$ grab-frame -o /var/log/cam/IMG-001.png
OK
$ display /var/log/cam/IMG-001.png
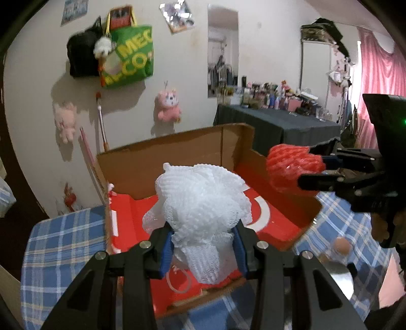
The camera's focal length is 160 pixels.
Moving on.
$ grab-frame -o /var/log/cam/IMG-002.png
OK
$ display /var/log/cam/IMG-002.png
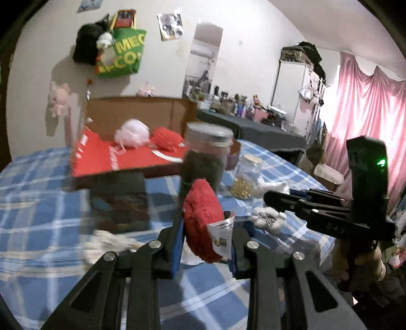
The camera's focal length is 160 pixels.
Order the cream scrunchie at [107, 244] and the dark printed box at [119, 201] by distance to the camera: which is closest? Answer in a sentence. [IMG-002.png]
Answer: For the cream scrunchie at [107, 244] versus the dark printed box at [119, 201], closer to the camera is the cream scrunchie.
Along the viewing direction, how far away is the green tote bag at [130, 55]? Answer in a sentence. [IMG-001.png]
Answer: The green tote bag at [130, 55] sits 0.585 meters from the camera.
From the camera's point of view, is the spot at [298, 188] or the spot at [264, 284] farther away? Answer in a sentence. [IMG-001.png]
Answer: When the spot at [264, 284] and the spot at [298, 188] are compared by camera distance, the farther is the spot at [298, 188].
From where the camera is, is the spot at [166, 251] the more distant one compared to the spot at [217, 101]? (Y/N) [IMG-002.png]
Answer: N
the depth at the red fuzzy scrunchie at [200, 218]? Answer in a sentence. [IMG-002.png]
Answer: Measured from the camera, the red fuzzy scrunchie at [200, 218] is 0.096 meters away.
